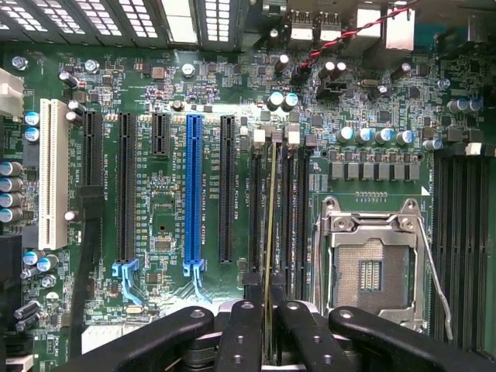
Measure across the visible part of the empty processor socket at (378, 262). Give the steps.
Real size ≈ 7.2 cm
Edges: (321, 262), (424, 263)
Size in pixels = √((424 - 321)² + (263 - 262)²) = 103 px
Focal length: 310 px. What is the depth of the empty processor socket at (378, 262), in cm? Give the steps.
Depth = focal length × real size / size in pixels = 310 × 7.2 / 103 = 21.7 cm
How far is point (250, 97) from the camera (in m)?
0.20
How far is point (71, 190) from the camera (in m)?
0.19
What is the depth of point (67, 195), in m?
0.18
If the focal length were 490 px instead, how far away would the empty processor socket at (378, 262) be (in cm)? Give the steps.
Depth = focal length × real size / size in pixels = 490 × 7.2 / 103 = 34.3 cm
